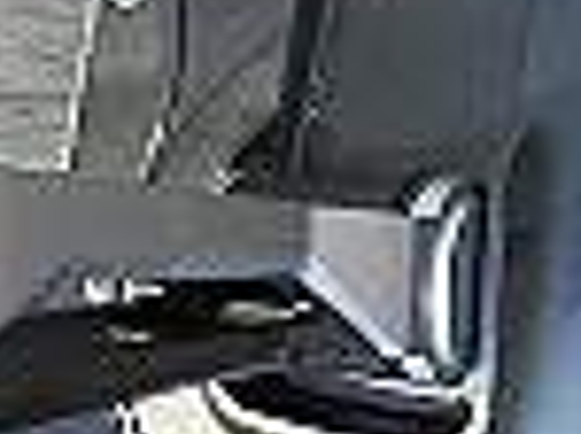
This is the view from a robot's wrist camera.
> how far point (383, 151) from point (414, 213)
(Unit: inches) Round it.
7 inches
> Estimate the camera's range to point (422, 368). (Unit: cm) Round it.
38 centimeters
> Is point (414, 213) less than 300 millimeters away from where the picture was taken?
No
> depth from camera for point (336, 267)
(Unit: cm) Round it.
33 centimeters
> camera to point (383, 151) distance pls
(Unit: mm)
562 millimeters
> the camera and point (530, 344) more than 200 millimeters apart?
Yes
